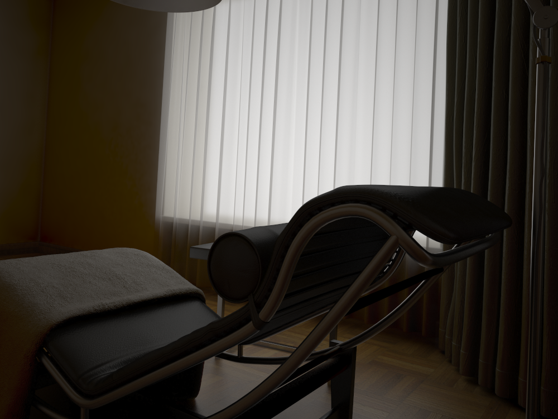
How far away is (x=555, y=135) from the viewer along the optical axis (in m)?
1.70

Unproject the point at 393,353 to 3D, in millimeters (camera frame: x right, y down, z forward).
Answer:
(542, 675, 2404)

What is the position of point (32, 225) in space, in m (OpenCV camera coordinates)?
(-2.32, 0.15, 4.65)

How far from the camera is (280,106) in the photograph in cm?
302

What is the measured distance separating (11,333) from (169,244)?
2.35 m

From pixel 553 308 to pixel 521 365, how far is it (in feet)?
0.86

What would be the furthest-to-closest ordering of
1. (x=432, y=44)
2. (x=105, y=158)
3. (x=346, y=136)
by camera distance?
1. (x=105, y=158)
2. (x=346, y=136)
3. (x=432, y=44)

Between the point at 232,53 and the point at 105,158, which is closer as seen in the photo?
the point at 232,53

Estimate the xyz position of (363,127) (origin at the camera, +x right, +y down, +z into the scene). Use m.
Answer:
(0.48, -0.46, 2.74)

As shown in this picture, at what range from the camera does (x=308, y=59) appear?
9.48 feet

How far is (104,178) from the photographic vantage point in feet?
13.7

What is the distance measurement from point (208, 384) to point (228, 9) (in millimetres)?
2410

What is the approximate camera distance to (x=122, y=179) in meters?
4.02

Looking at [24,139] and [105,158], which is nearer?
[105,158]

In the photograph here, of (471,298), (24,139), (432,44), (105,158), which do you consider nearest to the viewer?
(471,298)

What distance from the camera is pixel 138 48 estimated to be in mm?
3892

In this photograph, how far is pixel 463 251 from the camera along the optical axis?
0.87 meters

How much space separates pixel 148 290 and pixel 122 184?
2.63m

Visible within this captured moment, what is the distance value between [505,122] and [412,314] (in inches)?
44.2

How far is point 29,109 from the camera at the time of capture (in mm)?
4514

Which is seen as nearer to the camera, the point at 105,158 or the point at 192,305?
the point at 192,305

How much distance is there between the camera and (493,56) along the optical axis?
1963 millimetres

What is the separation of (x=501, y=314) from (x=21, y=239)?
13.7 feet
